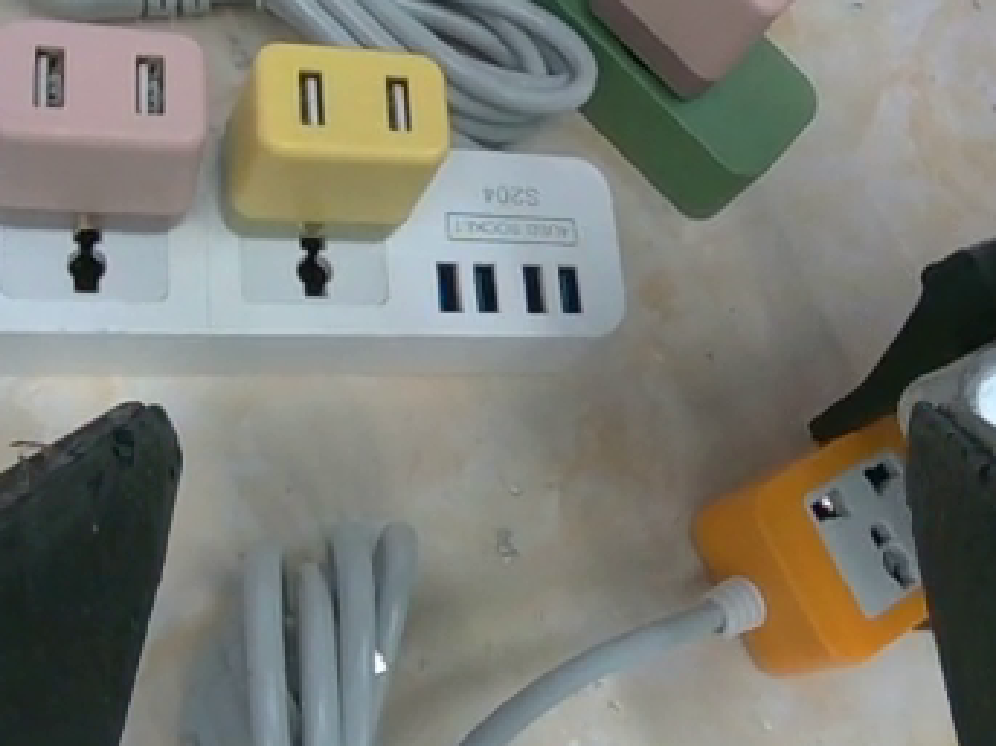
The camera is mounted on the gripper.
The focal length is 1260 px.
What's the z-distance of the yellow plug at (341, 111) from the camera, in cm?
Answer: 25.1 cm
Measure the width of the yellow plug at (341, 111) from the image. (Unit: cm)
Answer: 4.4 cm
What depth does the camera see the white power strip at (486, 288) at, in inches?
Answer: 11.9 in
